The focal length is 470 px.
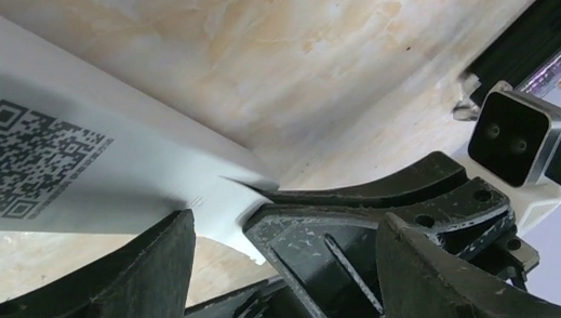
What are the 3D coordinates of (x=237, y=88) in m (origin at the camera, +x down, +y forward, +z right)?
(-0.023, 0.155, -0.014)

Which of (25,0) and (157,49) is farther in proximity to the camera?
(157,49)

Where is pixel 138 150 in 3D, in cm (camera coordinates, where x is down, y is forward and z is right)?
(-0.2, 10.4, -3.1)

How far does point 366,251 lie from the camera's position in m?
0.204

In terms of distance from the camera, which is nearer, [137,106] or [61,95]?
[61,95]

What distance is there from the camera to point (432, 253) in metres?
0.106

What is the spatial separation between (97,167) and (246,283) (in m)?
0.405

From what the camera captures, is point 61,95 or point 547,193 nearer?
point 61,95

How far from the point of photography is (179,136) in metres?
0.117

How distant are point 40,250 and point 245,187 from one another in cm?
7.2

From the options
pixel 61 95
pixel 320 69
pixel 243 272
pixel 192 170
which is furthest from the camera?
pixel 243 272

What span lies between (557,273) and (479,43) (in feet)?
2.100

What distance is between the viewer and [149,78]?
121mm

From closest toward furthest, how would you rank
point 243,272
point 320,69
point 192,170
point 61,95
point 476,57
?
point 61,95
point 192,170
point 320,69
point 476,57
point 243,272

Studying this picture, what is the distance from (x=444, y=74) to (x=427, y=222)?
15.2cm

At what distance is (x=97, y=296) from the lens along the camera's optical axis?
0.263ft

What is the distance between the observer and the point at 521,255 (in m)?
0.208

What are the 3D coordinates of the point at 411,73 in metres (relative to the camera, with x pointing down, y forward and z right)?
(-0.050, 0.271, 0.076)

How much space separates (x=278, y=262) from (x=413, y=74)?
14.8cm

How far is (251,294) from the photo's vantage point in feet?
1.733

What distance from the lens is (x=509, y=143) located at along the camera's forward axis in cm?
24.6

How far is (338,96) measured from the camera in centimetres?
22.3

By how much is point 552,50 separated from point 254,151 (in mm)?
241
